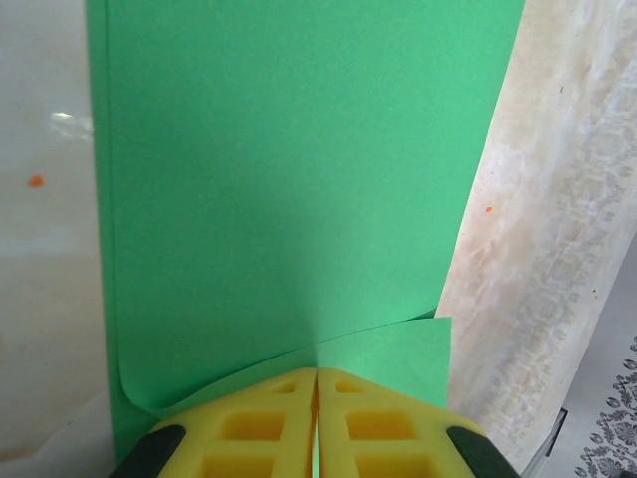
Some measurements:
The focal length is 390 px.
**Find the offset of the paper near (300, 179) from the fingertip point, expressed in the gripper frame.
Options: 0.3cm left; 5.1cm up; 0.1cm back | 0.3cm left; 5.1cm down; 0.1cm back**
0.3cm left; 5.1cm up; 0.1cm back

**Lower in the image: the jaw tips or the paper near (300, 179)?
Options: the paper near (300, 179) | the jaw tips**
the jaw tips

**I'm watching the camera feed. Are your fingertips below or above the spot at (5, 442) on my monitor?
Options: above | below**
above

